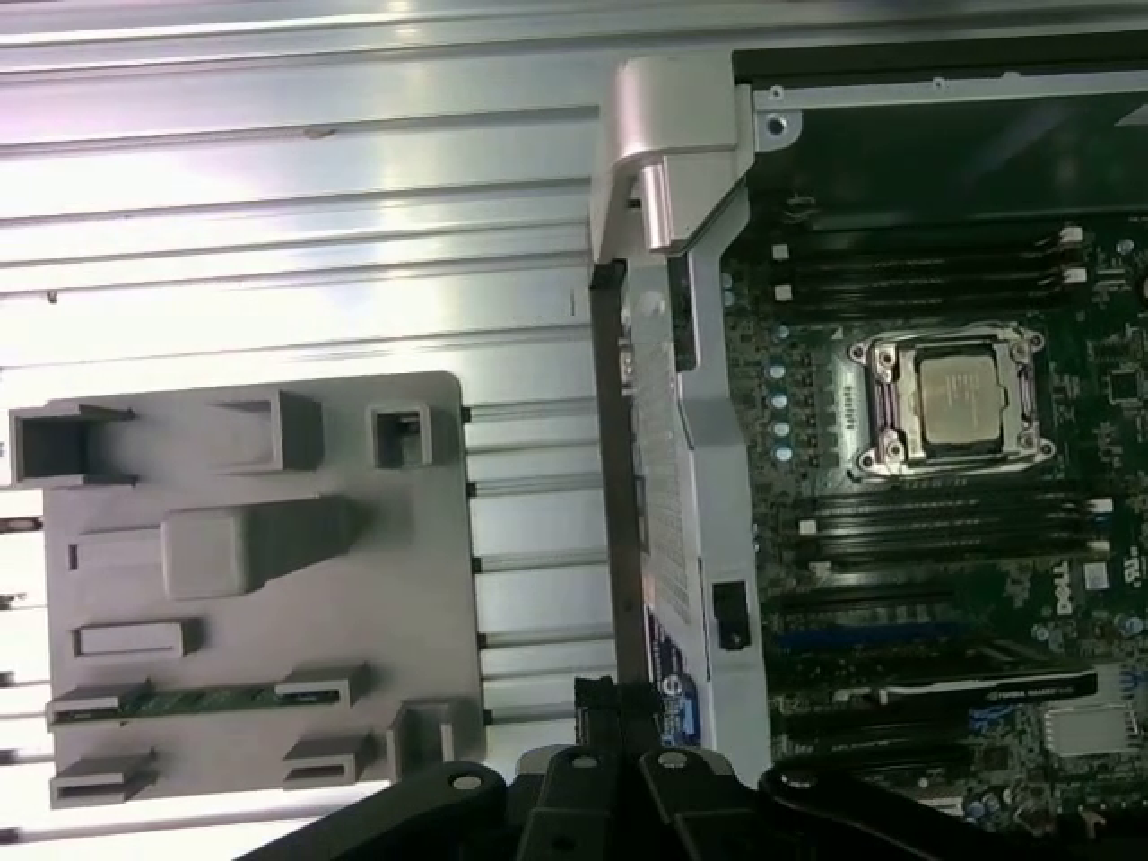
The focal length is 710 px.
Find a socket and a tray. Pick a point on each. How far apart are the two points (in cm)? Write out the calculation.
Socket: pixel (949, 400), depth ≈ 35.5 cm
Tray: pixel (253, 628), depth ≈ 36.2 cm
Gap across the image ≈ 37.1 cm
Depth gap = 36.2 − 35.5 = 0.7 cm
Straight-line distance = √(gap across the image² + depth gap²) = √(37.1² + 0.7²) = 37.1 cm
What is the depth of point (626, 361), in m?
0.347
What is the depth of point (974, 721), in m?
0.351
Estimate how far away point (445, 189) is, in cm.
38.1
